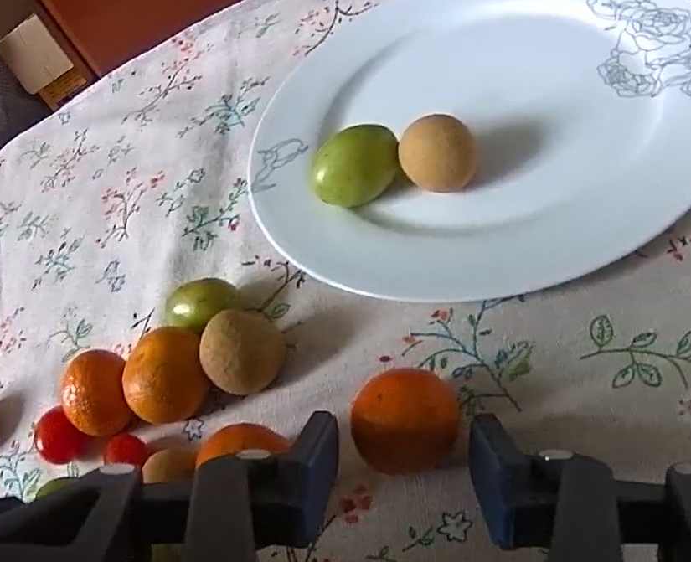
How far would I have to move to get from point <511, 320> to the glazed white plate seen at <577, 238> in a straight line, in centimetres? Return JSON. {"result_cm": 3.3}
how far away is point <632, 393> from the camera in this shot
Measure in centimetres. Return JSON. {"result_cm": 15.8}
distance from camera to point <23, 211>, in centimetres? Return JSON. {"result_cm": 38.9}
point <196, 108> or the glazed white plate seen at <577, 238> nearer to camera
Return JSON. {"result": "glazed white plate seen at <577, 238>"}
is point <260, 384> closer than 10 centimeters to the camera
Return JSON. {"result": false}
